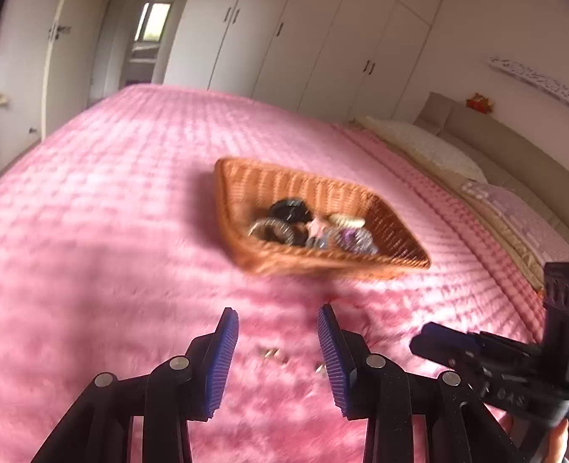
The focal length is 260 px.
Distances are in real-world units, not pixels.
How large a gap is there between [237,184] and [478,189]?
99.2 cm

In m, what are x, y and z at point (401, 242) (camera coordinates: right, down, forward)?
(0.180, 0.015, 0.369)

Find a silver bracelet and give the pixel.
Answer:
[265, 224]

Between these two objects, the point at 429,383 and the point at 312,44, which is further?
the point at 312,44

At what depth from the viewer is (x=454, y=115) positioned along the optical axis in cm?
143.4

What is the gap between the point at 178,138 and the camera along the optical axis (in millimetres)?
499

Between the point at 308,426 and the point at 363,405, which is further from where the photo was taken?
the point at 308,426

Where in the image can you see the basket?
[321, 266]

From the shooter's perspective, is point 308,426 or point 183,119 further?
point 183,119

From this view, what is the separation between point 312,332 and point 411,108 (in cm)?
251.6

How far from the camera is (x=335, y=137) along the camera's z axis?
1.112 metres

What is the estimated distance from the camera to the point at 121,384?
0.061 meters

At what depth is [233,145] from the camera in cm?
56.2

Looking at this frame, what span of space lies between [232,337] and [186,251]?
0.177 metres

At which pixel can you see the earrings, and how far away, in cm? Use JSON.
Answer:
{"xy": [273, 354], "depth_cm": 20.1}

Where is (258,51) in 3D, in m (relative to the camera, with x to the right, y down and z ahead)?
(-0.190, -1.384, 1.625)

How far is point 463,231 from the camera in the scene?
2.337ft

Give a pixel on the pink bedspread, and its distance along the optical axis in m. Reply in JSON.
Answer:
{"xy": [90, 245], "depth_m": 0.212}

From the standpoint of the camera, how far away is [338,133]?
4.065 feet

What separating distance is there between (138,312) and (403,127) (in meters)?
1.607

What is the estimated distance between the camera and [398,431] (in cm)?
4.6
